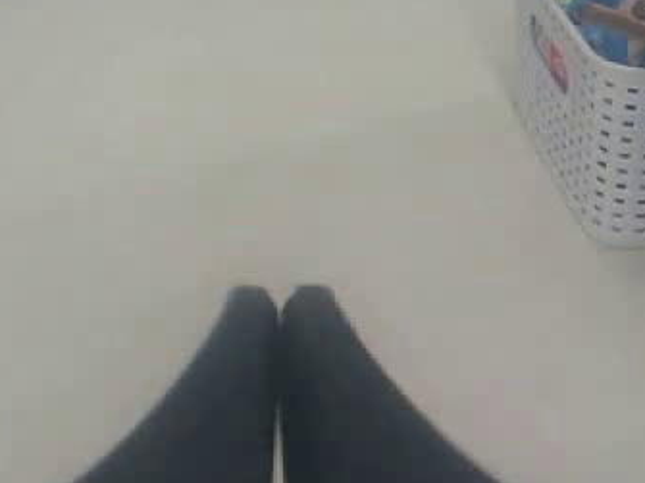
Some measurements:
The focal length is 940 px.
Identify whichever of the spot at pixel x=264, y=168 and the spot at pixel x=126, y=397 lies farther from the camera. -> the spot at pixel x=264, y=168
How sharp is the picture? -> Rather soft and blurry
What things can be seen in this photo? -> A white basket holding some items, a pale surface and two dark gripper fingers are in view.
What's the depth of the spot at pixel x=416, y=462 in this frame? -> 0.08 m
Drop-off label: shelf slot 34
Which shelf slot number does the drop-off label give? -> Slot 34
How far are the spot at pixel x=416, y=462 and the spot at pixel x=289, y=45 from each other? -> 0.50 m
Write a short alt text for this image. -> A robot gripper's view of a mostly empty pale surface with part of a basket in the corner.
